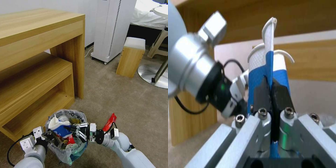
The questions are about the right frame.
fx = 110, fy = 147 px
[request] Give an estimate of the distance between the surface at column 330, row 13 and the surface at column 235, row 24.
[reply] 0.596 m
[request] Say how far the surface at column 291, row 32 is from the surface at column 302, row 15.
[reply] 0.087 m
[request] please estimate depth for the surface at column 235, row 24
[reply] 0.834 m
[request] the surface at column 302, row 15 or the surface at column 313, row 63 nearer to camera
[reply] the surface at column 313, row 63
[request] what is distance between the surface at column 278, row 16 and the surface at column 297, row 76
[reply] 0.418 m
